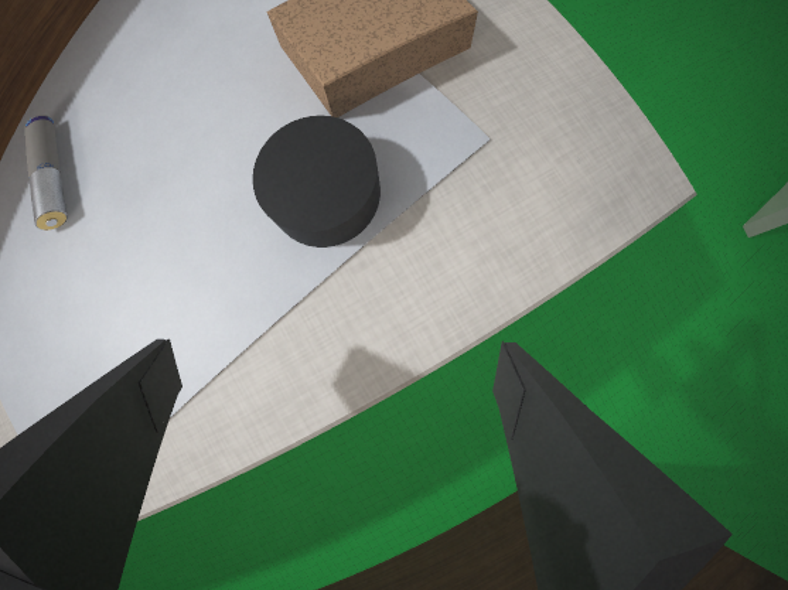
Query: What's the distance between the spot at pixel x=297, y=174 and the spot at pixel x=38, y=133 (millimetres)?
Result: 158
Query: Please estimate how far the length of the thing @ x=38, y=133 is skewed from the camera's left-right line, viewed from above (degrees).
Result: 64
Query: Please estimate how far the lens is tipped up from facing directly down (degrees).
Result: 7
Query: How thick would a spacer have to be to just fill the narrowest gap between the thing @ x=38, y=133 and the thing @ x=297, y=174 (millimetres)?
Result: 109
